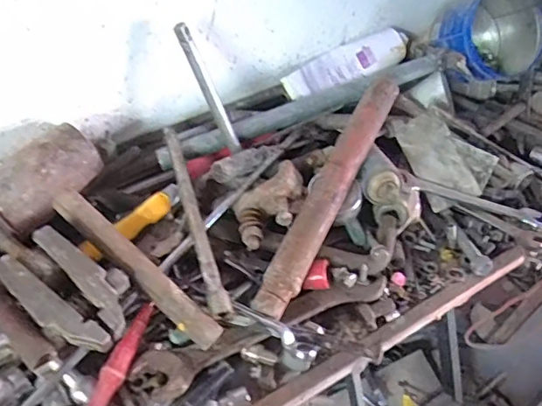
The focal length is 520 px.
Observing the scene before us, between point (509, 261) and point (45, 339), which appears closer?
point (45, 339)

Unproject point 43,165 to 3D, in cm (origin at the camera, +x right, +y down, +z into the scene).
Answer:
(-23.2, -3.8, 53.4)

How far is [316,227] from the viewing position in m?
0.596

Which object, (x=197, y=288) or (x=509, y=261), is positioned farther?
(x=509, y=261)

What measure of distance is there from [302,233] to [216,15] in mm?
273

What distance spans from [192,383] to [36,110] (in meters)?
0.334

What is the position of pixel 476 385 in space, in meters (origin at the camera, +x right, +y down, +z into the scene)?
(0.606, 0.537, 1.544)

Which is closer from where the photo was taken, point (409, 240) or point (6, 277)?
point (6, 277)

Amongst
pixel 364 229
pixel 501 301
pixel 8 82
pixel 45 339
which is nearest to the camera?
pixel 45 339

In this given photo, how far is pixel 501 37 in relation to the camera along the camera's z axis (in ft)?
2.623

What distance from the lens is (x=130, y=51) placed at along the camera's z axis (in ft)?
1.917

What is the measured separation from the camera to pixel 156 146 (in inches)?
26.15

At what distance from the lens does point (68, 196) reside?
0.550 metres

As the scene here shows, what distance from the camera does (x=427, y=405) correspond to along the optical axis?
1457mm

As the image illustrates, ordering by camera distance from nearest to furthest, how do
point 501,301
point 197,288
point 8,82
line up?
point 8,82 < point 197,288 < point 501,301

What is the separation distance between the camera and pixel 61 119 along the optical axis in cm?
59.0

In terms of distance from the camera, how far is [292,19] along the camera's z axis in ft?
2.251

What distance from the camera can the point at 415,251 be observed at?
0.682 m

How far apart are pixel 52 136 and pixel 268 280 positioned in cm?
27.4

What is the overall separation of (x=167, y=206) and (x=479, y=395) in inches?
51.87

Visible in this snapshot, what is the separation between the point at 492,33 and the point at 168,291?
2.162 feet

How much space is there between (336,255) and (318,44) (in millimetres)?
308

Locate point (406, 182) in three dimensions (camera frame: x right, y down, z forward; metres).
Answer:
(0.180, -0.027, 0.699)
